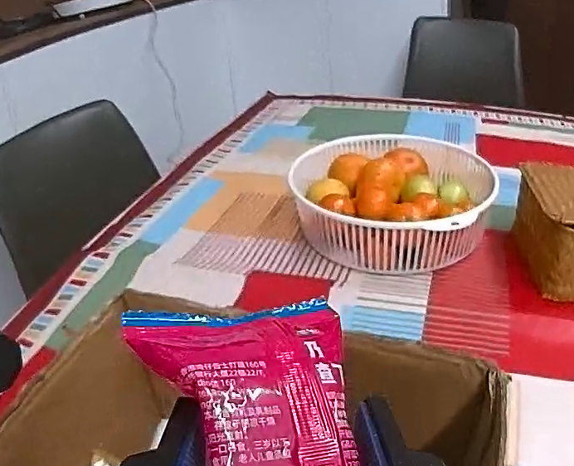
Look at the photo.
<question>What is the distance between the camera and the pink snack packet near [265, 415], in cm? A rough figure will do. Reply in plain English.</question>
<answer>Along the camera's viewing axis, the pink snack packet near [265, 415] is 10 centimeters out.</answer>
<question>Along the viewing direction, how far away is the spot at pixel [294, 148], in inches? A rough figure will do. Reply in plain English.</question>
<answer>The camera sees the spot at pixel [294, 148] at a depth of 36 inches.</answer>
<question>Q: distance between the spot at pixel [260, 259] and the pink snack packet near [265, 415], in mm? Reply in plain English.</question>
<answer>The actual distance between the spot at pixel [260, 259] and the pink snack packet near [265, 415] is close to 500 millimeters.</answer>
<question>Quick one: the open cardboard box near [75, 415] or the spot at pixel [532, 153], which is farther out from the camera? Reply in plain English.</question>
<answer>Seen from the camera, of the spot at pixel [532, 153] and the open cardboard box near [75, 415] the further one is the spot at pixel [532, 153].</answer>
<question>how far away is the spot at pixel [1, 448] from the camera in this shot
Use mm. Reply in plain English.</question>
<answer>The distance between the lens and the spot at pixel [1, 448] is 212 millimeters.</answer>
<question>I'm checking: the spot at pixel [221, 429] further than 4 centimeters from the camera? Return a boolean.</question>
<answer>true</answer>
